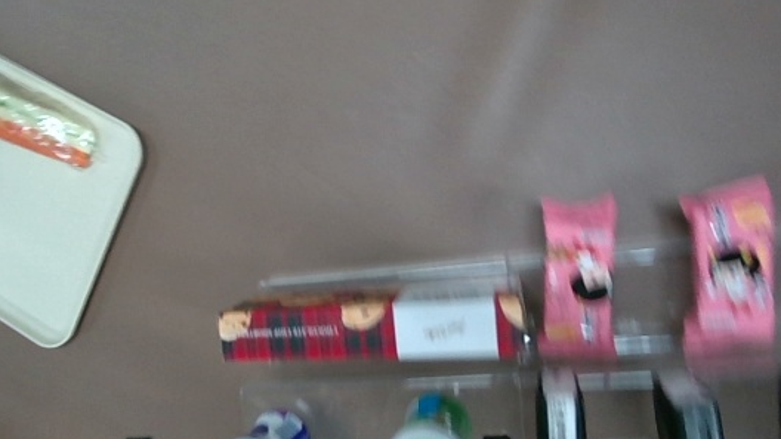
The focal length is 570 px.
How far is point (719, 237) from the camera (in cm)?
40.7
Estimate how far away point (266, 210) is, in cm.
56.1
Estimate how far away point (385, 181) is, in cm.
53.1
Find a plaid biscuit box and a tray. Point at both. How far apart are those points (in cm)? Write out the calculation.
Plaid biscuit box: at (437, 320), depth ≈ 41.4 cm
Tray: at (14, 225), depth ≈ 63.3 cm
Difference in the image plane ≈ 45.0 cm
Depth difference = 63.3 - 41.4 = 21.9 cm
Total distance = √(difference in the image plane² + depth difference²) = √(45.0² + 21.9²) = 50.0 cm
